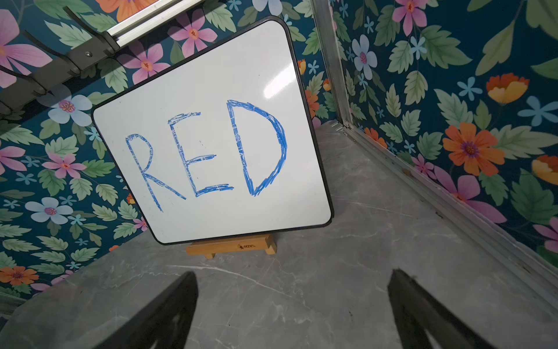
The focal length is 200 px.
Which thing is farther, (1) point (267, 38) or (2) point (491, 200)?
(2) point (491, 200)

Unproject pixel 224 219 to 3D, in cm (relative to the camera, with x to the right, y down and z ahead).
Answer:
(-12.1, 8.9, 37.7)

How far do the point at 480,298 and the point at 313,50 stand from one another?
54.2 centimetres

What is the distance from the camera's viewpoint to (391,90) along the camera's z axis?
15.36 inches

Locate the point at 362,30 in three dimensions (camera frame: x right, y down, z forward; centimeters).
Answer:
(14.8, -25.9, 38.8)

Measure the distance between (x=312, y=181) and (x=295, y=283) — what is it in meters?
0.170

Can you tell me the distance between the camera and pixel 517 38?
0.636 ft

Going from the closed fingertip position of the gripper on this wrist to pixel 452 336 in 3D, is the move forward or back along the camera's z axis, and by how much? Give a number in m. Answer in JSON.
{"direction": "back", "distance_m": 0.036}

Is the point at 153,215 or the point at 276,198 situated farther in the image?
the point at 153,215

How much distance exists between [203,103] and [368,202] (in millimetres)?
339

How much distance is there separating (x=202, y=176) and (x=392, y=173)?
379 millimetres

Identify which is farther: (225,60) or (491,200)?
(491,200)

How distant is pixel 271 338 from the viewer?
298 millimetres

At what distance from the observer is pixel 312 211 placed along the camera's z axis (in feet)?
1.064

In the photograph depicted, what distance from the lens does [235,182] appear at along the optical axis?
343 mm

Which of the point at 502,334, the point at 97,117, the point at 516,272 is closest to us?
the point at 502,334

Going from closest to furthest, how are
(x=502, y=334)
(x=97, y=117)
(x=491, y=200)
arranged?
(x=502, y=334), (x=491, y=200), (x=97, y=117)

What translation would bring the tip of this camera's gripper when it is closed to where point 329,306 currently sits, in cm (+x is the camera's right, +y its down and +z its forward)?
(6.2, 14.2, 19.9)

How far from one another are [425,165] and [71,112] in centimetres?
76.9

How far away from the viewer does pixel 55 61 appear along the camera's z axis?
34.9 centimetres

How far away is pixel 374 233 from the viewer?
1.114ft

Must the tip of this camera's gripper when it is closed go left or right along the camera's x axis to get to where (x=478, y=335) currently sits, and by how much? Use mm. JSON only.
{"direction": "right", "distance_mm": 77}

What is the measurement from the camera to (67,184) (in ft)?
1.645

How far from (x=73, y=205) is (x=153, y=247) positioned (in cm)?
23.5

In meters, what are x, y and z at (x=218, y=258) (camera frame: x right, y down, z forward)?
(-0.153, 0.183, 0.433)

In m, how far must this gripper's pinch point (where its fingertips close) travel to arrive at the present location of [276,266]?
0.298

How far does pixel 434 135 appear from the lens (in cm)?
34.8
